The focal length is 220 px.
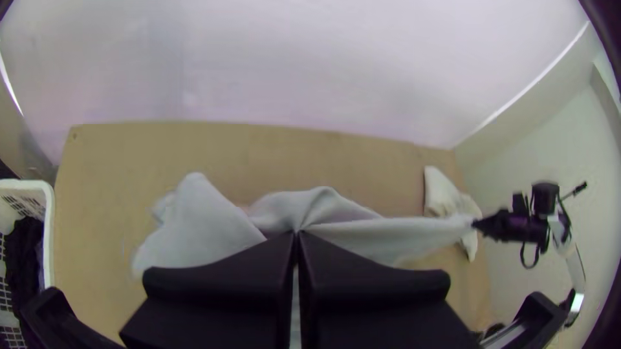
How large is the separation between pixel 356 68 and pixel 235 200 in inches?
16.11

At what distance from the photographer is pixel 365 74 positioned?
19.65 inches

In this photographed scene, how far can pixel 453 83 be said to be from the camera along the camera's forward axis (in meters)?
0.545

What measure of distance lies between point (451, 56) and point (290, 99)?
481 millimetres

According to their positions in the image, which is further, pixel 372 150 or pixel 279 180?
pixel 372 150

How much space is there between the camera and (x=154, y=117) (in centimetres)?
48.5

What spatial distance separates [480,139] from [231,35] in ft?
4.228

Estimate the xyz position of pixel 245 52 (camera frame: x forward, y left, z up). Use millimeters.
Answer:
(396, 101, 257)

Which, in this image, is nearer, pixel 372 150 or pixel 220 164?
pixel 220 164

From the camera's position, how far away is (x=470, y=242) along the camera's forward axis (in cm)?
49.7

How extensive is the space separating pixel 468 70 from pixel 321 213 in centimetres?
74.0

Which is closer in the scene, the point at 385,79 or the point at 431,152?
the point at 385,79

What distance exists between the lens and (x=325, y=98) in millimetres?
561

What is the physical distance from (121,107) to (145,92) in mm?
89

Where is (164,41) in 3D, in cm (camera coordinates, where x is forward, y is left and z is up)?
(31.4, 25.1, 26.5)

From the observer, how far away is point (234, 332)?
34 millimetres

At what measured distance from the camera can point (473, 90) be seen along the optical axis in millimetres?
573

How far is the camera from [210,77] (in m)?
0.431

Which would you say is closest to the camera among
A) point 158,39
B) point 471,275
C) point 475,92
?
point 158,39

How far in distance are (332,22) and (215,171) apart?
0.364m

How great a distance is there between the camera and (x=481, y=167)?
98.0 centimetres

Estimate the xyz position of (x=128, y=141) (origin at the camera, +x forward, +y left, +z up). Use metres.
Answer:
(0.319, 0.302, 0.068)

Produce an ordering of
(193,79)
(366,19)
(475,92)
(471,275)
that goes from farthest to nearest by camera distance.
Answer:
(475,92), (471,275), (193,79), (366,19)
